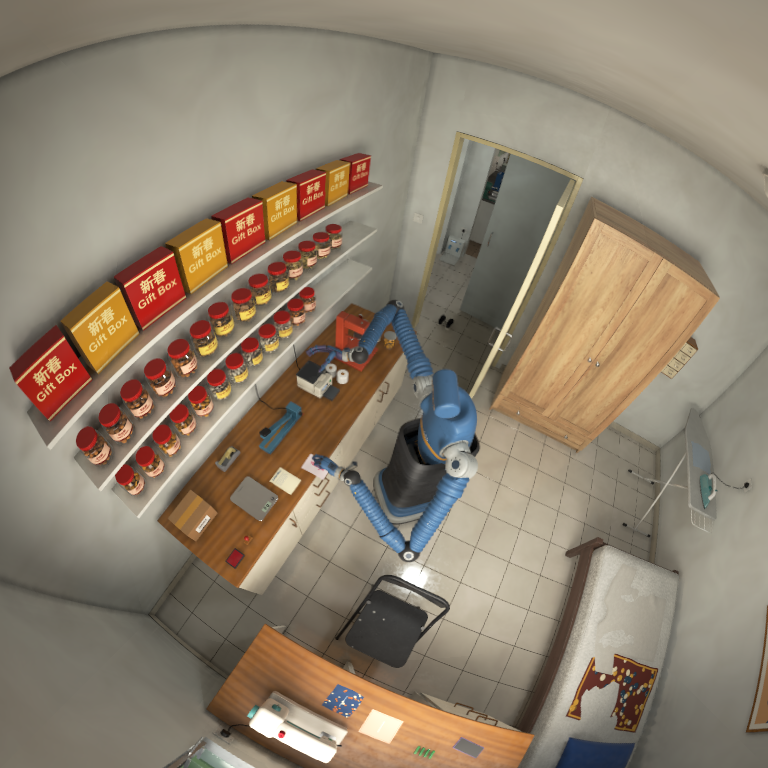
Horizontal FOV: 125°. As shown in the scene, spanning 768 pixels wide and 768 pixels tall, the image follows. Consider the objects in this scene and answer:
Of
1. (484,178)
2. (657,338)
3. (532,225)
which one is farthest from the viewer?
(484,178)

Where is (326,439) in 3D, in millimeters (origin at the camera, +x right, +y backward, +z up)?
(-329, -1976, -317)

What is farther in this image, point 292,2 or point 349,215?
point 349,215

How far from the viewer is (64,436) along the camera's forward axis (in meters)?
0.858

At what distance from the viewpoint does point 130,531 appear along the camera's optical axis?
1.342m

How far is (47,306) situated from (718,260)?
369.1 cm

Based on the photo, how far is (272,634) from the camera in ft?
4.224

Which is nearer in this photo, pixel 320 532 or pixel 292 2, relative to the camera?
pixel 292 2

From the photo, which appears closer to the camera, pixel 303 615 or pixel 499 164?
pixel 303 615

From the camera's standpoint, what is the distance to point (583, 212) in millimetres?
2103

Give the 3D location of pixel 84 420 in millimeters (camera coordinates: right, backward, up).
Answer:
(-1069, -932, -130)

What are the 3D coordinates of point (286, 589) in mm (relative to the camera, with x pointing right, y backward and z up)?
(-663, -2051, -1398)

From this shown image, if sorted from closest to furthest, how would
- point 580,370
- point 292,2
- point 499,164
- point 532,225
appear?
point 292,2 < point 580,370 < point 532,225 < point 499,164

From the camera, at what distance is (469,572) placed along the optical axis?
89.30 inches

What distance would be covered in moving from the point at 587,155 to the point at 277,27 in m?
2.095

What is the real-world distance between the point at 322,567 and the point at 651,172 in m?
3.593

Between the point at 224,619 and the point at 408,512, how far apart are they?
4.966 feet

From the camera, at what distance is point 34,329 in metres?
0.639

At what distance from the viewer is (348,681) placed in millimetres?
1194

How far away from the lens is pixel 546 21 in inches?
12.57

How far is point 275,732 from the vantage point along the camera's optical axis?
32.48 inches

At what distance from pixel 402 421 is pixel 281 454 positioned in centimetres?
135.6

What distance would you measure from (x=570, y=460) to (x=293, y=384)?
8.419ft
